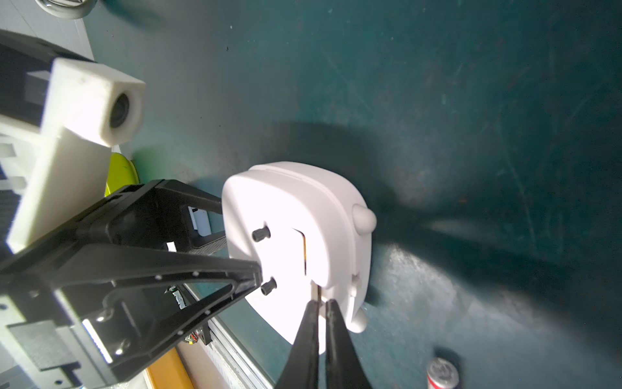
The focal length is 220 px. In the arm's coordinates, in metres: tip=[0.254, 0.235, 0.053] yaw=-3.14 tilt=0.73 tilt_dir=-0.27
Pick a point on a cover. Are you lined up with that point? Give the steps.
Cover: at (286, 259)
Where the gripper would land if lowered vertically: (335, 297)
Offset right in the picture ≈ -0.027 m
Offset up in the picture ≈ 0.011 m
Picture right, in the arm's axes = (cos(yaw), sin(yaw)) = (cos(-3.14), sin(-3.14)) = (-1.000, -0.002)
Picture up, in the arm's axes = (-sin(yaw), cos(yaw)) = (0.002, -1.000)
Move = offset right * picture right + offset up * picture up = -0.027 * (-1.000, -0.002) + 0.011 * (0.002, -1.000) = (0.027, -0.011) m
Target = tip + move = (0.254, 0.235) + (0.027, -0.011) = (0.281, 0.224) m
Distance to move = sqrt(0.027^2 + (-0.011)^2) = 0.029 m
Lined up (within 0.02 m)? 0.029 >= 0.02, so no
